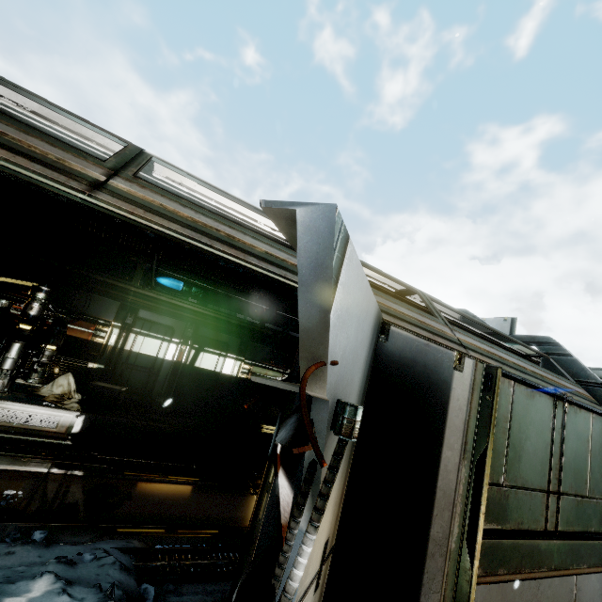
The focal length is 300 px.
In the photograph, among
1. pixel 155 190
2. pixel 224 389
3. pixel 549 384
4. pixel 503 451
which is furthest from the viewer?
pixel 224 389

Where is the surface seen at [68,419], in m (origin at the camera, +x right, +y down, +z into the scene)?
(-4.97, 2.54, 6.43)

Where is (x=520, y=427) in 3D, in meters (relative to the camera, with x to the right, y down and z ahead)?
(2.19, 1.26, 3.00)

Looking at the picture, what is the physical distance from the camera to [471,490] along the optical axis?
2.79 metres

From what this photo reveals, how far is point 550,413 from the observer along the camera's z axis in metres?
3.28

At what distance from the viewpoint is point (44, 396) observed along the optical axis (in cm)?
697

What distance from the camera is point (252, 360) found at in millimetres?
10641

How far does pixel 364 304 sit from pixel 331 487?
90cm

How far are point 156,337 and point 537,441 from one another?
909 centimetres

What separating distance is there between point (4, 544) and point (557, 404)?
6.17 meters

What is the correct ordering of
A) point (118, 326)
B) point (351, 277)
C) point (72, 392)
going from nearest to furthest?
point (351, 277) < point (72, 392) < point (118, 326)

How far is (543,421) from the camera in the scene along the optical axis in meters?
3.20

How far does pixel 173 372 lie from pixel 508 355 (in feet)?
27.7

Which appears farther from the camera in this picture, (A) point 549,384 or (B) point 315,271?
(A) point 549,384

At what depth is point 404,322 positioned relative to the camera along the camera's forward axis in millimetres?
2932

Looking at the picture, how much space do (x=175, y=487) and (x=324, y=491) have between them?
549cm

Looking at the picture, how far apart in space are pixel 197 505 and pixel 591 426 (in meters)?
5.81

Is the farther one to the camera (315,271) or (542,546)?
(542,546)

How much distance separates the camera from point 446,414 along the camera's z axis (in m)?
2.73

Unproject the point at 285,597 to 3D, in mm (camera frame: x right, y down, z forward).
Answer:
(-60, 1153, 1169)

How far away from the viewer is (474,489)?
278 centimetres

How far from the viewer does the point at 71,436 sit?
246 inches

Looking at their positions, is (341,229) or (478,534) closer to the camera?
(341,229)
